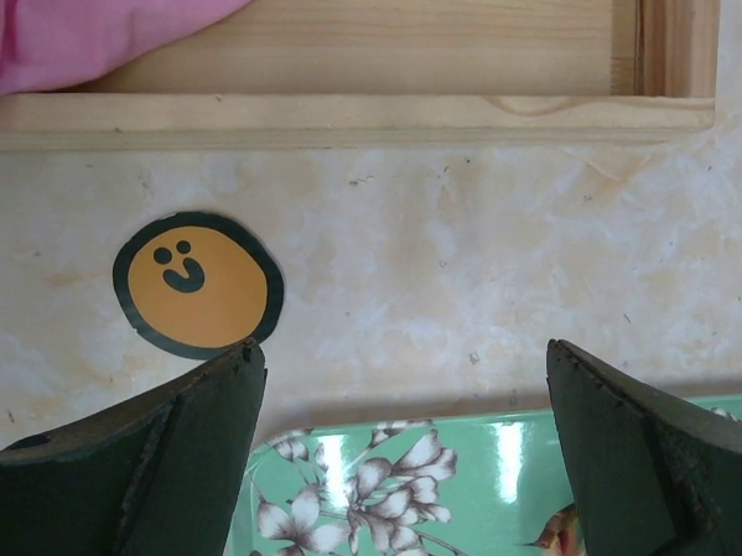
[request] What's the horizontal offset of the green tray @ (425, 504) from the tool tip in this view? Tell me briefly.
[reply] Taken left-right from the claw, the green tray @ (425, 504) is located 1.3 cm right.
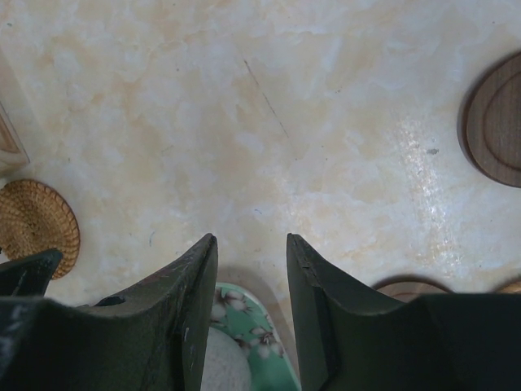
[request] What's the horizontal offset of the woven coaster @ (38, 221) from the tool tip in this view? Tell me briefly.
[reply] Taken left-right from the claw, the woven coaster @ (38, 221) is located 22.1 cm left.
